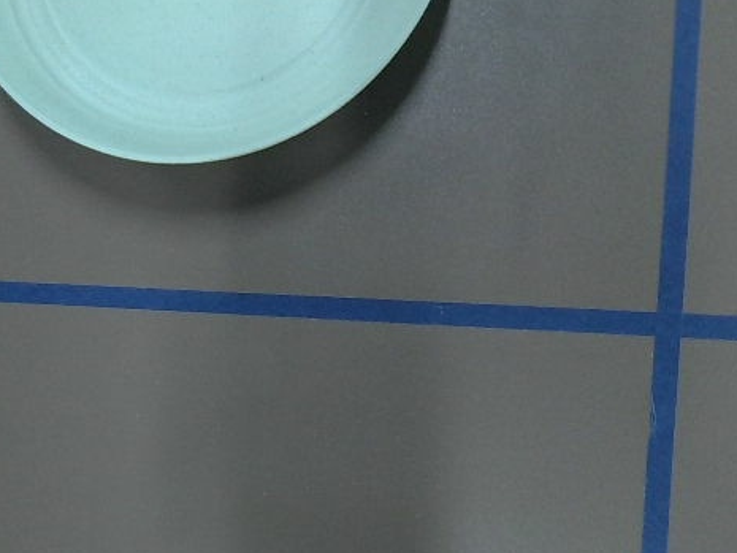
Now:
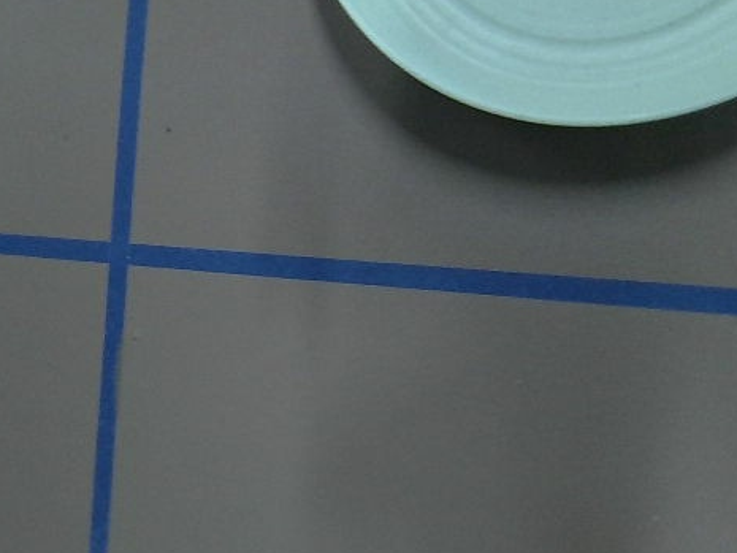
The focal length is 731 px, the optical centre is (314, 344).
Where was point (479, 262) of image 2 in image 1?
[24, 281]
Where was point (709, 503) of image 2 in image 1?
[200, 485]
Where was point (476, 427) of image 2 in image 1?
[22, 423]
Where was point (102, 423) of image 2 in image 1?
out of view
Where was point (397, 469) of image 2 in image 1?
out of view
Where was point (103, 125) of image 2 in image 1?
out of view
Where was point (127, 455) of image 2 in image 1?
out of view
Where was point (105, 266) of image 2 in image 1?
out of view
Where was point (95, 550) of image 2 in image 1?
out of view
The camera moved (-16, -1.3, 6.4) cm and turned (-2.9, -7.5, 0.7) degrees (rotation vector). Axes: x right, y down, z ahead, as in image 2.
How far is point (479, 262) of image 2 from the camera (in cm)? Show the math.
In image 1: (24, 281)
Lens distortion: small
With the camera's turn undone = (24, 281) rotated by (2.9, 7.5, -0.7) degrees = (128, 250)
Parallax in x = 128 - 479 = -351 px
Pixels from centre = 128 - 314 = -186 px
Depth = (focal length * move right - pixels from centre * move ahead) / parallax = (731 * (-16) - (-186) * 6.4) / (-351) = (-11696 - (-1190.4)) / (-351) = -10505.6 / (-351) = 29.9 cm
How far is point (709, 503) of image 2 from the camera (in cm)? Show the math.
In image 1: (200, 485)
Lens distortion: small
With the camera's turn undone = (200, 485) rotated by (2.9, 7.5, -0.7) degrees = (299, 446)
Parallax in x = 299 - 709 = -410 px
Pixels from centre = 299 - 314 = -15 px
Depth = (focal length * move right - pixels from centre * move ahead) / parallax = (731 * (-16) - (-15) * 6.4) / (-410) = (-11696 - (-96)) / (-410) = -11600 / (-410) = 28.3 cm
